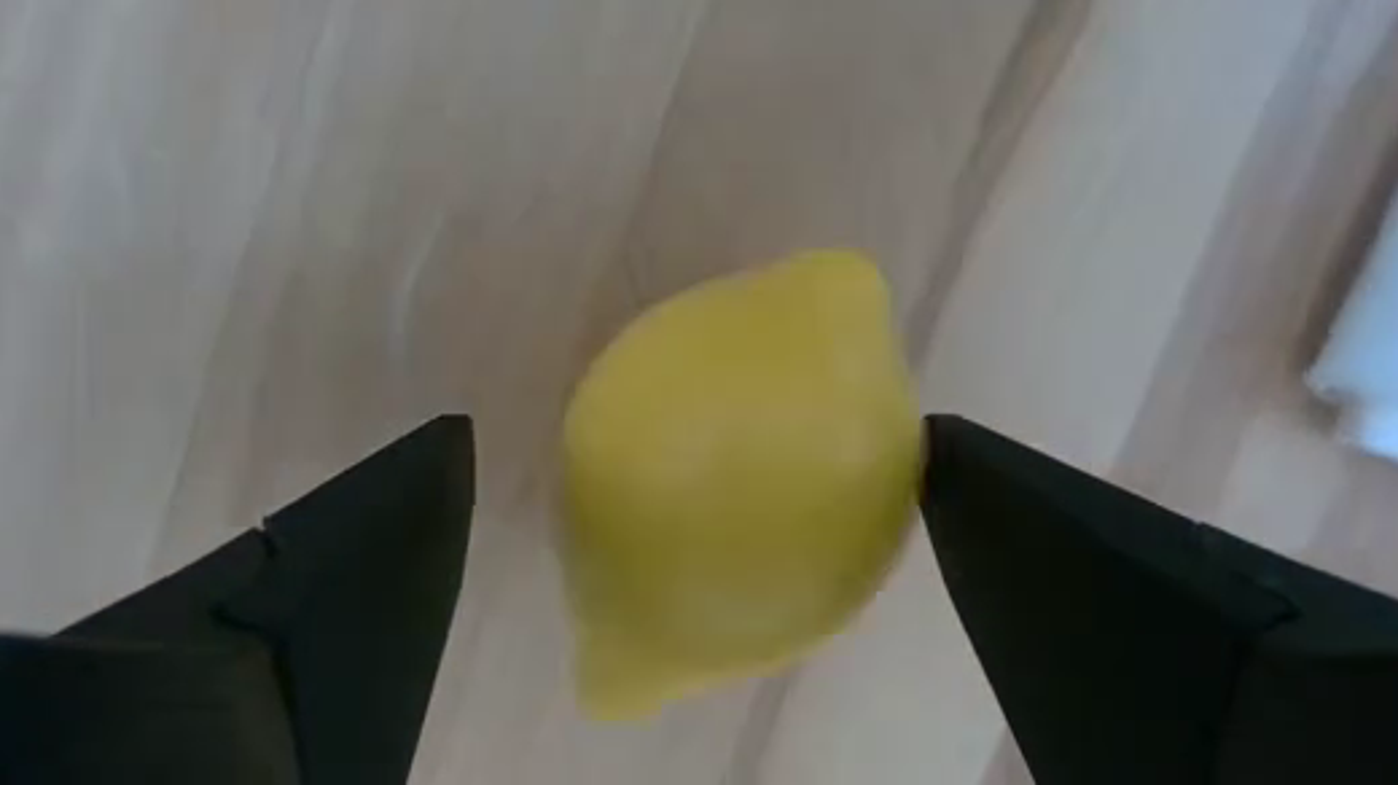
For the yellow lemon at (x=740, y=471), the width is 0.044 meters.
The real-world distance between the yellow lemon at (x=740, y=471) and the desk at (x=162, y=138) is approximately 0.081 meters.
